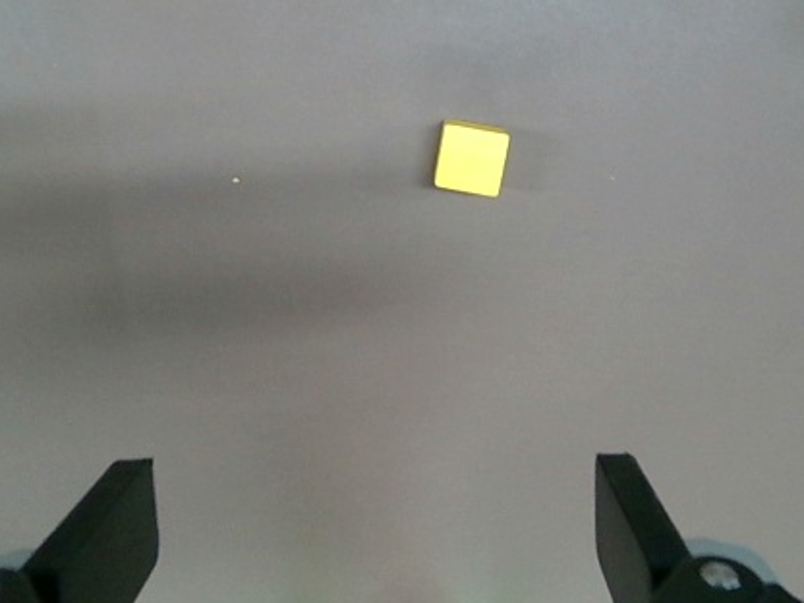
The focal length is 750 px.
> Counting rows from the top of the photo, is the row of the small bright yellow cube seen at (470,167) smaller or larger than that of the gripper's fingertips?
smaller
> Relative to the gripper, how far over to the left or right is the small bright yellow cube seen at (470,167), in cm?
4.9 cm to the right
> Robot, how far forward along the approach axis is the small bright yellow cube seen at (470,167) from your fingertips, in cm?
about 41.2 cm
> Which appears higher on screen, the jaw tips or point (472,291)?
point (472,291)
